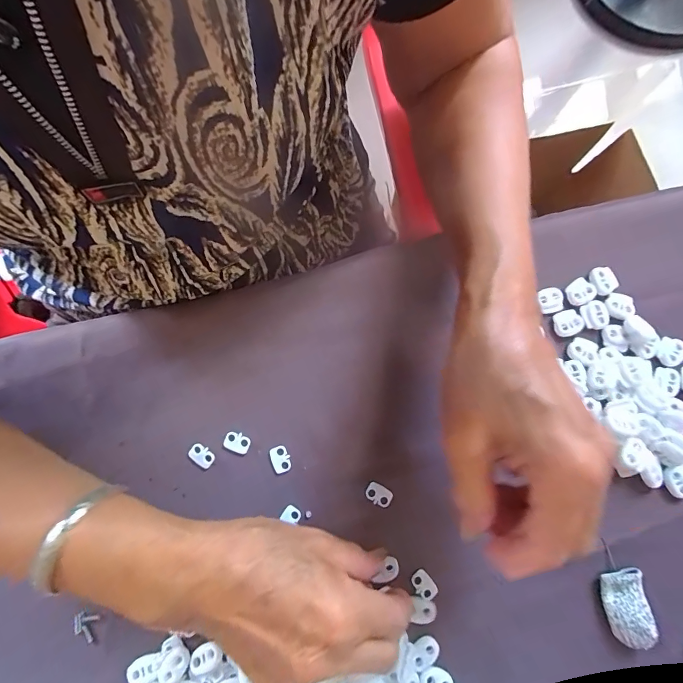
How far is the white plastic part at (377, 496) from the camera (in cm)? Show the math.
Edges: (366, 487), (391, 502)
Actual size ≈ 2.1 cm
Apparent size = √((391 - 366)² + (502 - 487)²) = 29 px
Focal length ≈ 390 px
Depth = focal length · actual size / apparent size = 390 · 2.1 / 29 = 28.2 cm
